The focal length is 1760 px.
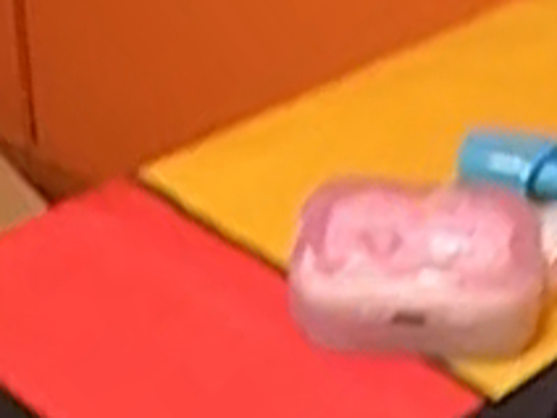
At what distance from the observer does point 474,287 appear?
442 millimetres

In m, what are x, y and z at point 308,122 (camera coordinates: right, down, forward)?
(0.010, -0.028, 0.559)

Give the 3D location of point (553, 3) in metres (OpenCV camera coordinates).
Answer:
(0.099, -0.074, 0.631)

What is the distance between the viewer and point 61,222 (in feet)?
1.686

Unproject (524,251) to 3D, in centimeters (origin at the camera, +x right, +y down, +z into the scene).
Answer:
(6.3, 1.1, 45.5)

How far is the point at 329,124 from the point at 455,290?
0.442 feet

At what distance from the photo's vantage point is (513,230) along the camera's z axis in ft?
1.504

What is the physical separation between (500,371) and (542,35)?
198 millimetres

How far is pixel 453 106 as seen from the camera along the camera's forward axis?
0.592 meters

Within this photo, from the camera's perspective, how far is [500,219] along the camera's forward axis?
0.460 metres

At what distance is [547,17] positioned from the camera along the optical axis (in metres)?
0.627

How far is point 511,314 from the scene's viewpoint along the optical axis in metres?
0.448

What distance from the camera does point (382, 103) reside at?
0.578m

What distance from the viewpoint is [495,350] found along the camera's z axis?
1.485 feet

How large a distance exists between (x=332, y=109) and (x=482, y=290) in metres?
0.139
